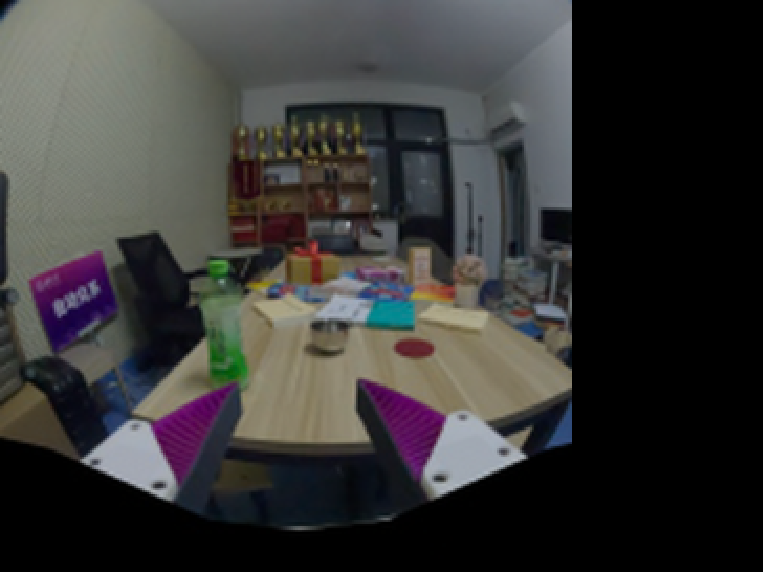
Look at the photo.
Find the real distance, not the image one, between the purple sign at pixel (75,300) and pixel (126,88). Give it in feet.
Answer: 4.7 feet
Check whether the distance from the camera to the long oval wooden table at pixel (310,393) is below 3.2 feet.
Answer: Yes
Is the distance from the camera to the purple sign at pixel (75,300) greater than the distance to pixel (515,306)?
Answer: No
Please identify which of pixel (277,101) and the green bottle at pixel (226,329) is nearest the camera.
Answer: The green bottle at pixel (226,329)
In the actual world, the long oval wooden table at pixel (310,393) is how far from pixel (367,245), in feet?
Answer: 9.0 feet
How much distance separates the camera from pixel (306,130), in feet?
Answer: 10.4 feet
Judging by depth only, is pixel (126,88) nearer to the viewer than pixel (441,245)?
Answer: Yes
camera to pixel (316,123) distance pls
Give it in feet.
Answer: 10.4 feet
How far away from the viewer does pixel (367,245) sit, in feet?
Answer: 9.7 feet
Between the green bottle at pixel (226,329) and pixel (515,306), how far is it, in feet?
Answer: 7.7 feet
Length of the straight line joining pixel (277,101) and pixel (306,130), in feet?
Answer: 2.2 feet
